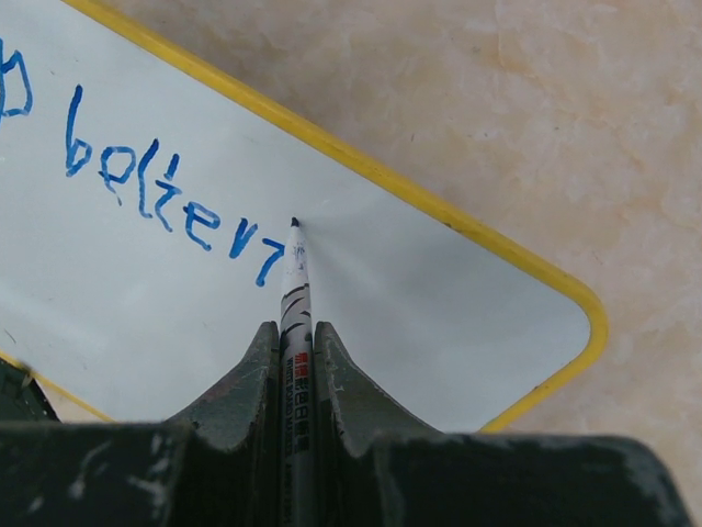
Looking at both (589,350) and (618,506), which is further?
(589,350)

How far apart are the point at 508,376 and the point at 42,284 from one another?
0.258m

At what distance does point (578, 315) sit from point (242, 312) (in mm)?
147

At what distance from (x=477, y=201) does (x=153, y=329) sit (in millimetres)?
255

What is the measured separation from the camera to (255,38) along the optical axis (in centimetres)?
36.8

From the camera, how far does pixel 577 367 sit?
20.2cm

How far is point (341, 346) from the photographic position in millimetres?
118

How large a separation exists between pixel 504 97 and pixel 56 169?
317 millimetres

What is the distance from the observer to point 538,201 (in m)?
0.379

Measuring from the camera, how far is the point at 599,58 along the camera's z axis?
381 mm

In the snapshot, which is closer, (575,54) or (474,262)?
(474,262)

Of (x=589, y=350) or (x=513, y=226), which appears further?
(x=513, y=226)

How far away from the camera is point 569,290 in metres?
0.183

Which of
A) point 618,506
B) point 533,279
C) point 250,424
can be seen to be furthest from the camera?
point 533,279

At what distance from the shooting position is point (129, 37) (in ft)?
0.556

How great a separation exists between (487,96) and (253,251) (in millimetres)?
257

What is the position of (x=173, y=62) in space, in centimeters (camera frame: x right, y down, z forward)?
(-6.6, -7.5, 17.2)

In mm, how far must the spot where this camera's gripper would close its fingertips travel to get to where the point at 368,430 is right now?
79

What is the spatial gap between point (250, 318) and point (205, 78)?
113 millimetres

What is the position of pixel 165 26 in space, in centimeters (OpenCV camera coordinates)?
(-14.8, -18.7, 36.5)

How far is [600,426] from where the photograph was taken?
382 millimetres

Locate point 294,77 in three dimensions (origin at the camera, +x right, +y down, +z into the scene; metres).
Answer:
(-0.045, -0.145, 0.369)

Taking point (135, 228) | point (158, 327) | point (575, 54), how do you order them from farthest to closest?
1. point (575, 54)
2. point (158, 327)
3. point (135, 228)

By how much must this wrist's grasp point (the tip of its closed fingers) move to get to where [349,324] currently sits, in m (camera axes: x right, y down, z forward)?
(0.014, 0.007, 0.072)

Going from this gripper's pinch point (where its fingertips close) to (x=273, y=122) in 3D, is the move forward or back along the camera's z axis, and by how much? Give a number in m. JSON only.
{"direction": "forward", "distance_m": 0.028}

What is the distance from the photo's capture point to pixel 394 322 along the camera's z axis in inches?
8.36

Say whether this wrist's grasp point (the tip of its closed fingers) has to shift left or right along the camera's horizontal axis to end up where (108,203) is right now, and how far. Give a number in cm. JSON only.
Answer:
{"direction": "left", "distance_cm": 10.0}
